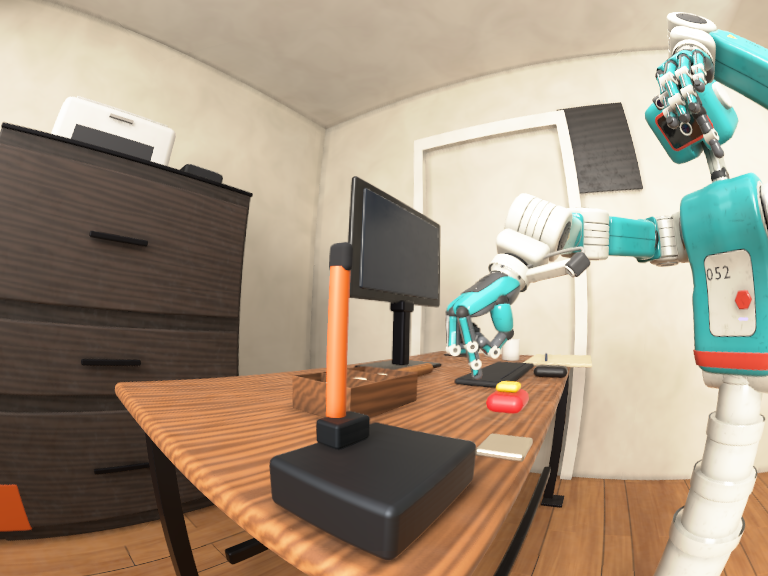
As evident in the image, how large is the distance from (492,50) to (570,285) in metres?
1.624

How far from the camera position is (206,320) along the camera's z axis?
1.265 m

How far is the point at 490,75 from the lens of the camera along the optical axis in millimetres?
2033

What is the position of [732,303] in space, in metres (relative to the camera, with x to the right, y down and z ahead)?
(0.523, 0.023, 0.305)

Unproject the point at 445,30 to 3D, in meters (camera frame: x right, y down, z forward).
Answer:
(0.389, -1.628, 1.653)

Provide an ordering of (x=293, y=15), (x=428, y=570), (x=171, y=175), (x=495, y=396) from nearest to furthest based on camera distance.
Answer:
(x=428, y=570)
(x=495, y=396)
(x=171, y=175)
(x=293, y=15)

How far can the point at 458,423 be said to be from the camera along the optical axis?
1.689 ft

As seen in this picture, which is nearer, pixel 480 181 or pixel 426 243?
pixel 426 243

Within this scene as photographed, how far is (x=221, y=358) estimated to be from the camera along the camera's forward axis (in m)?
1.297

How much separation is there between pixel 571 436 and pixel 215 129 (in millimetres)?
3006

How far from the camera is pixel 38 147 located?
0.633 meters

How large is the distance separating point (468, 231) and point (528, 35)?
1.405 m

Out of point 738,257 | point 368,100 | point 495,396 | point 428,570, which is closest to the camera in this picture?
point 428,570

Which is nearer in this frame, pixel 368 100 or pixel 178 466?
pixel 178 466

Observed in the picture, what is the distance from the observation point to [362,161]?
2.631 meters

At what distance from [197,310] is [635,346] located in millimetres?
2132

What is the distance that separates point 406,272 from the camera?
1171 millimetres

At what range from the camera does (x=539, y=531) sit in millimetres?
1050

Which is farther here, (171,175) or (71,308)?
(171,175)

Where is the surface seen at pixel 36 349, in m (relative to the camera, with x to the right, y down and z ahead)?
(-1.137, 0.201, 0.654)

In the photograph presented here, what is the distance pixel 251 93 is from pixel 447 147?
63.49 inches

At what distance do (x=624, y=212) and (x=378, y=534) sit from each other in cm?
198.9

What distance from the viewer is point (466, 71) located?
2.042m
